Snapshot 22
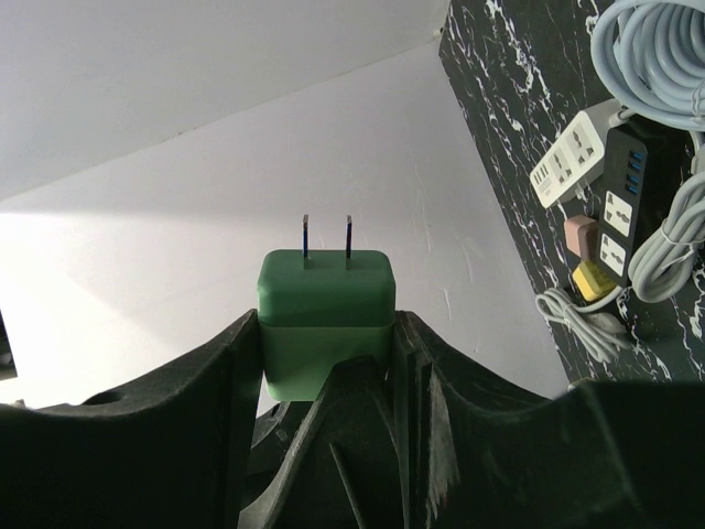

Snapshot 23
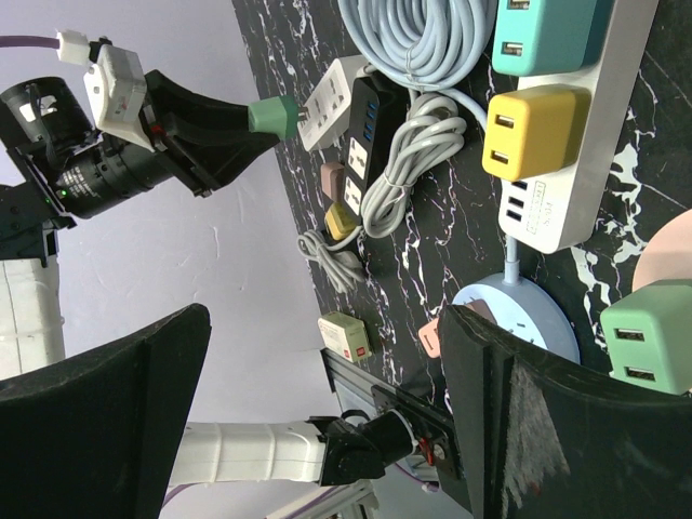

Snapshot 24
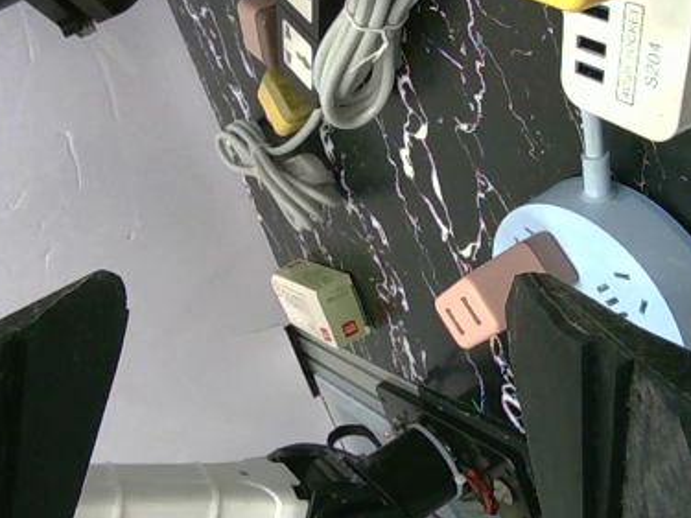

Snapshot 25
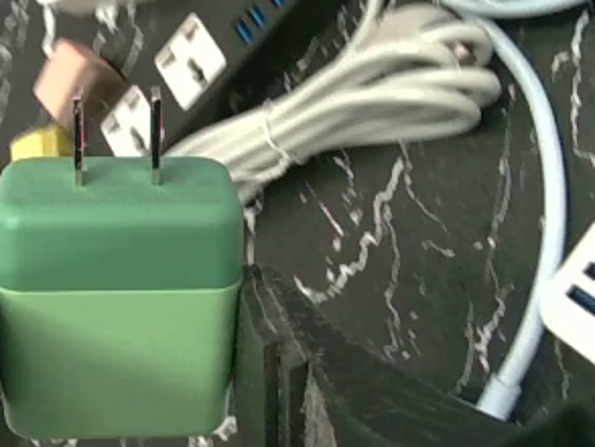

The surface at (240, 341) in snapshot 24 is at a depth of 818 millimeters.
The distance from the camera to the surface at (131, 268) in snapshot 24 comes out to 765 millimeters.
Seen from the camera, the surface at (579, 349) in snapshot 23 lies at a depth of 298 millimeters.
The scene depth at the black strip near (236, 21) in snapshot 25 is 368 millimeters.
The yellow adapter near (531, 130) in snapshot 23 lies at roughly 198 millimeters from the camera.
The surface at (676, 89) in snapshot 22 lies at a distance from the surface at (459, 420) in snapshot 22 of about 317 millimeters.
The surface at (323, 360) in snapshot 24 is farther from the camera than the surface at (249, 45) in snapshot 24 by 305 millimeters.
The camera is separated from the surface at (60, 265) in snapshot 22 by 822 millimeters.
